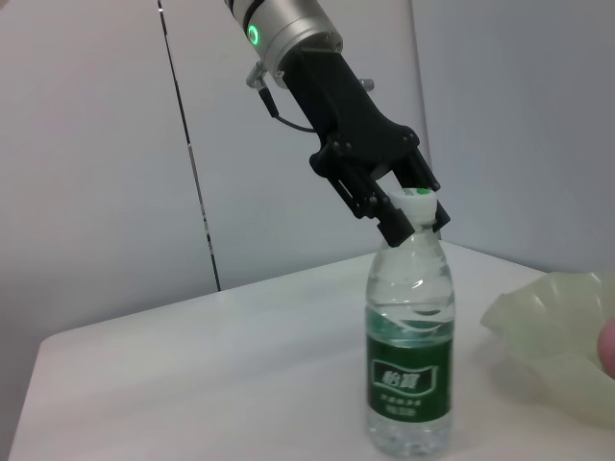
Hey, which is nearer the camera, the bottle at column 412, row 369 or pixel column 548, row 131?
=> The bottle at column 412, row 369.
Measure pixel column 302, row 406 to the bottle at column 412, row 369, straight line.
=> ~0.147 m.
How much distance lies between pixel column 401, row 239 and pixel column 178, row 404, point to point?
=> ~0.279 m.
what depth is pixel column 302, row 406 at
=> ~0.491 m.
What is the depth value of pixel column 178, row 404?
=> ~0.528 m.
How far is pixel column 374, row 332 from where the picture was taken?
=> ~0.389 m.
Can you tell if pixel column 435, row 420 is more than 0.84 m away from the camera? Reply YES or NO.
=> NO.
